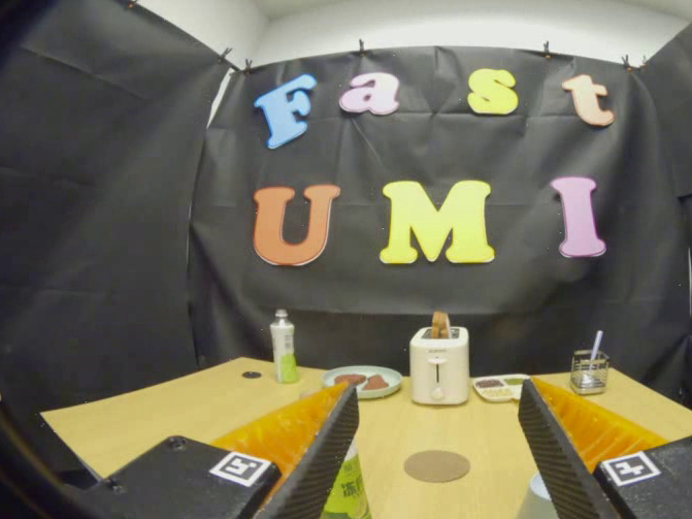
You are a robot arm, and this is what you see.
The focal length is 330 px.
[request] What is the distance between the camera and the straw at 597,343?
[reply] 58.3 cm
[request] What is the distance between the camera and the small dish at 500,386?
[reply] 66.0 cm
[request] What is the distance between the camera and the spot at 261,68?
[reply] 130.7 cm
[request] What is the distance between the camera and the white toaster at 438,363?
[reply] 62.6 cm
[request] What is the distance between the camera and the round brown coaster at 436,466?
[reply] 36.6 cm
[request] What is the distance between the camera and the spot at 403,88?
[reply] 107.6 cm
